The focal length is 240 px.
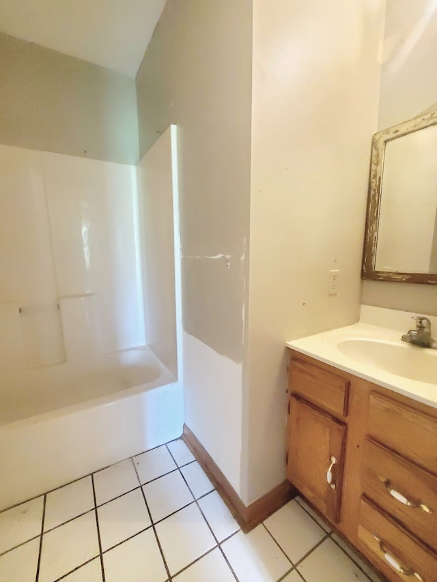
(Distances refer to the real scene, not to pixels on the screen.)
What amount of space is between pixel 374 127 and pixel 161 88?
1186 millimetres

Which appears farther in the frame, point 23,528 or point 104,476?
point 104,476

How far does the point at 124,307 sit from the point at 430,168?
203 cm

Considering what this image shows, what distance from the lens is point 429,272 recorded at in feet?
3.30

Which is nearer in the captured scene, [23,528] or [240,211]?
[240,211]

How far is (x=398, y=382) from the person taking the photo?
69 centimetres

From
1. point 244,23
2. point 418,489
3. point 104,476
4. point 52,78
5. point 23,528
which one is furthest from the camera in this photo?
point 52,78

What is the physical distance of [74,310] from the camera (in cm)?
179

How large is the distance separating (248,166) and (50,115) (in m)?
1.62

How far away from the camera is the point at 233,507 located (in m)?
1.09

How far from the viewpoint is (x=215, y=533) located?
1010 millimetres

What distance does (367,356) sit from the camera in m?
1.05

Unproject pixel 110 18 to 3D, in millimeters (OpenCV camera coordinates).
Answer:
(-604, -1533, 1365)

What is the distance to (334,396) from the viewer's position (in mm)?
862

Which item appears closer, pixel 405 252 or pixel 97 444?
pixel 405 252

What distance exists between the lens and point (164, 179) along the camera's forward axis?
1.43 metres

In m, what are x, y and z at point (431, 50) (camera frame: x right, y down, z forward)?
(0.83, -0.93, 0.94)

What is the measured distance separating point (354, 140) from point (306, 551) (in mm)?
1700

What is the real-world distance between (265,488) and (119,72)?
273 cm

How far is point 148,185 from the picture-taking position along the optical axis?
1683 millimetres

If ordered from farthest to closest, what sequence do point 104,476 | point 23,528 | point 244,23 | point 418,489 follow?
point 104,476 → point 23,528 → point 244,23 → point 418,489

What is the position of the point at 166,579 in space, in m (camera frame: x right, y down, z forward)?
(-0.18, 1.03, 0.86)

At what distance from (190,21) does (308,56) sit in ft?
2.03
